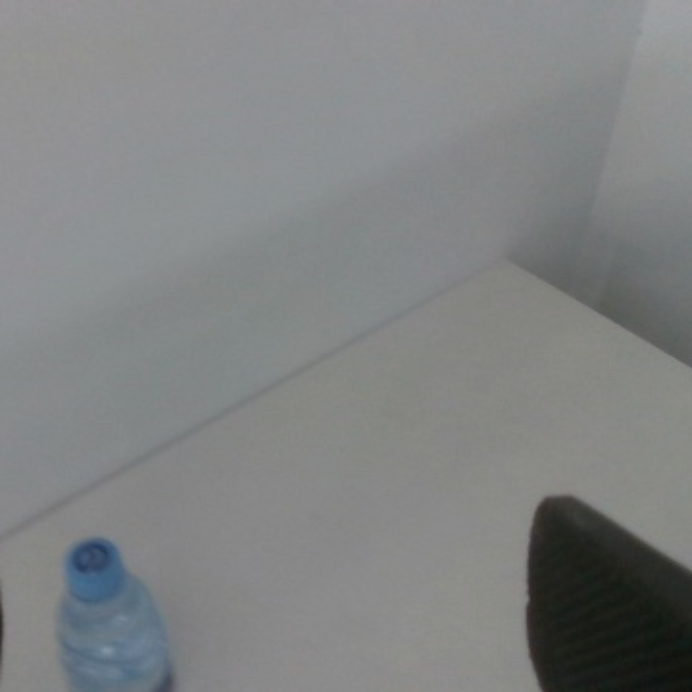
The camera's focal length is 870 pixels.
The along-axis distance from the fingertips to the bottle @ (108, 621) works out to 29.8 centimetres.
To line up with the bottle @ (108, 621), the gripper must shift left.
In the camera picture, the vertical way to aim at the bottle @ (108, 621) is down.
